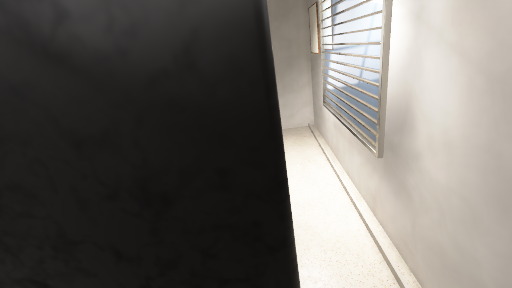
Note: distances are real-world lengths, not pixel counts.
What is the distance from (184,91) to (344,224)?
2595mm

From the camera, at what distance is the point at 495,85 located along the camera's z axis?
98.5 cm

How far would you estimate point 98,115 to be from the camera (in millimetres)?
254

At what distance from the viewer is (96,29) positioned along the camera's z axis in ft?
0.725

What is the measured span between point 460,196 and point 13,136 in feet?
5.658

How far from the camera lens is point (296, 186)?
10.601 feet

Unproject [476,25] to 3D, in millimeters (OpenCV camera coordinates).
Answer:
(978, -525, 1035)

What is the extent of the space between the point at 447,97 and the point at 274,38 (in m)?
3.992

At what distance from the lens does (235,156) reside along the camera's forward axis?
0.883 feet

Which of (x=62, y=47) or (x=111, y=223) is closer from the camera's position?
(x=62, y=47)

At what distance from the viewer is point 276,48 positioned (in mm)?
4788

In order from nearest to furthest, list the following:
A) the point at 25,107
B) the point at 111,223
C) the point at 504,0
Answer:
the point at 25,107
the point at 111,223
the point at 504,0

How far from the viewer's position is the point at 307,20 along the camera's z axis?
4.577 metres

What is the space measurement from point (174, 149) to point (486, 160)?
1.409 metres

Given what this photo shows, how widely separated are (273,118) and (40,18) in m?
0.241

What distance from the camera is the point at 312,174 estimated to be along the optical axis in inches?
135.89

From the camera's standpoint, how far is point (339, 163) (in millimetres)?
3624

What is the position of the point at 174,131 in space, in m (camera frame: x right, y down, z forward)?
(-0.090, -0.014, 0.259)

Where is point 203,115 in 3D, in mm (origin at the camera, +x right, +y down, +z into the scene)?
(-56, -31, 251)

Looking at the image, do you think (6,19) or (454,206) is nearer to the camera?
(6,19)

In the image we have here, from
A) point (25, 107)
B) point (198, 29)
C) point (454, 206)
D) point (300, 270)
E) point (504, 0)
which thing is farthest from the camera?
point (300, 270)

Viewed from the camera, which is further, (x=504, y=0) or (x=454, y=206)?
(x=454, y=206)

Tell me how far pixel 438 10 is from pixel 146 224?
1.667 metres
